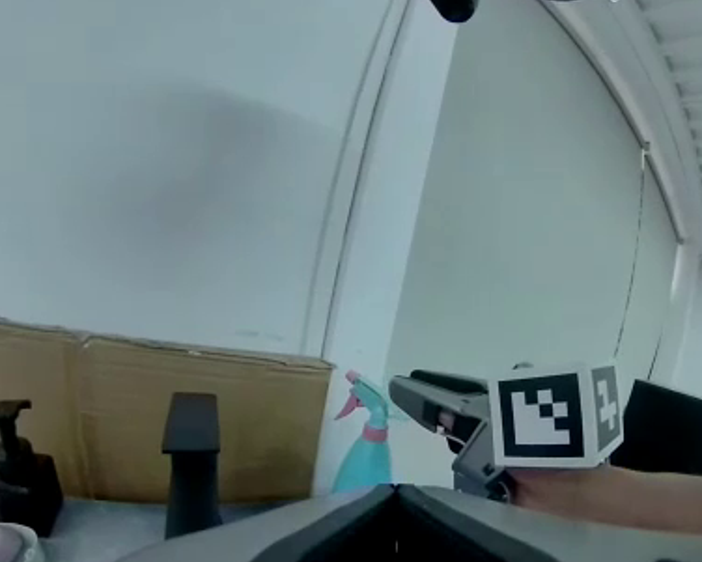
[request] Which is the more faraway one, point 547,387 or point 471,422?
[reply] I'd go with point 471,422.
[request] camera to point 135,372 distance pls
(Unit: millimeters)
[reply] The depth is 275 millimetres.
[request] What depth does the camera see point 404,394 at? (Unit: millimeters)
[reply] 238 millimetres, roughly.
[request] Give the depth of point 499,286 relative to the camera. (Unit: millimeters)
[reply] 716 millimetres or so.
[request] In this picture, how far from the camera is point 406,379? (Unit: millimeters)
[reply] 249 millimetres or so.
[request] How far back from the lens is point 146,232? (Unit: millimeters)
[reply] 309 millimetres from the camera.
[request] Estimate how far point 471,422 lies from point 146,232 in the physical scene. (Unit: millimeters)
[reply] My estimate is 393 millimetres.
